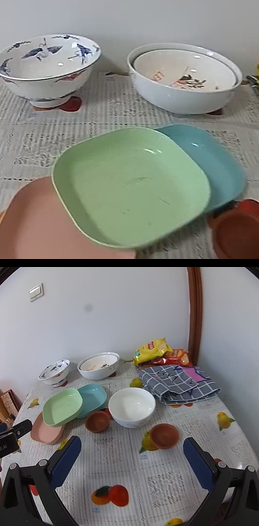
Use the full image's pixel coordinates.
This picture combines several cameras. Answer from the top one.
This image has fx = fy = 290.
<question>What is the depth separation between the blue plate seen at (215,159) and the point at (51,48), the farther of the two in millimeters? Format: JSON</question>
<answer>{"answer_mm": 158}</answer>
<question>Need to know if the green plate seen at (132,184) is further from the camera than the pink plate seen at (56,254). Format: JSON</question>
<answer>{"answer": true}</answer>
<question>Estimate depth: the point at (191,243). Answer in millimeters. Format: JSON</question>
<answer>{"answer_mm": 296}</answer>
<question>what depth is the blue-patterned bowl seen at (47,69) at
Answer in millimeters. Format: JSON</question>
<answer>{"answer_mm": 539}</answer>
